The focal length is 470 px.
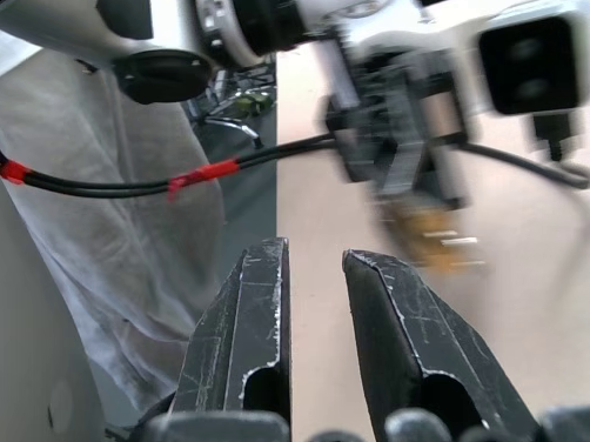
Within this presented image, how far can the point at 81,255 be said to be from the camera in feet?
1.87

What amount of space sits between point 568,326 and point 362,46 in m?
0.17

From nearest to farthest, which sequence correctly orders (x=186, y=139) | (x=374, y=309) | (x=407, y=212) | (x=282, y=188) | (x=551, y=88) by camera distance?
(x=374, y=309)
(x=407, y=212)
(x=551, y=88)
(x=282, y=188)
(x=186, y=139)

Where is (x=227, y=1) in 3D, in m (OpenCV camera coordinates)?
(-0.039, -0.126, 0.268)

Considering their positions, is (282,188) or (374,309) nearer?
(374,309)

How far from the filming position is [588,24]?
0.18 metres

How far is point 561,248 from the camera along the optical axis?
0.26 meters

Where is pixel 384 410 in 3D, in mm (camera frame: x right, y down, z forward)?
(14, 30, 73)

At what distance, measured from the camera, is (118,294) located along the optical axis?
620mm

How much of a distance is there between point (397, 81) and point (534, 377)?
14.6 cm

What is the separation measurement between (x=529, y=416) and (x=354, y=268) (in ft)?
0.13

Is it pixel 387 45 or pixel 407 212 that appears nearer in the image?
pixel 407 212

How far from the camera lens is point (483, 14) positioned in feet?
0.65

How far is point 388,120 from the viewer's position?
192 millimetres

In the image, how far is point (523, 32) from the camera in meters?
0.18

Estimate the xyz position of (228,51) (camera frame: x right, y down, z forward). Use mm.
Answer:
(-41, -103, 283)

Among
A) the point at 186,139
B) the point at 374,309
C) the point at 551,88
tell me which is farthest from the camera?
the point at 186,139

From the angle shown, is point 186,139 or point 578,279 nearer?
point 578,279

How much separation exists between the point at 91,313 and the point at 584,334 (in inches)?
23.69

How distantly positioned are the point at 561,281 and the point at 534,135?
0.08 m

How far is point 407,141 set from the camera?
0.557 ft

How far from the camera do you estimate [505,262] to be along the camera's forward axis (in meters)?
0.26

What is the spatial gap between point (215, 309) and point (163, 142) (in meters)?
0.65
